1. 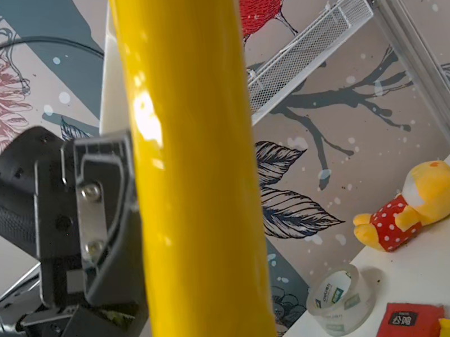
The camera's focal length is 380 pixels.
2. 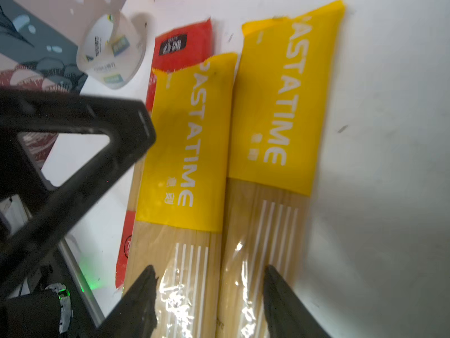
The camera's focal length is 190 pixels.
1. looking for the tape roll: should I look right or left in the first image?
Right.
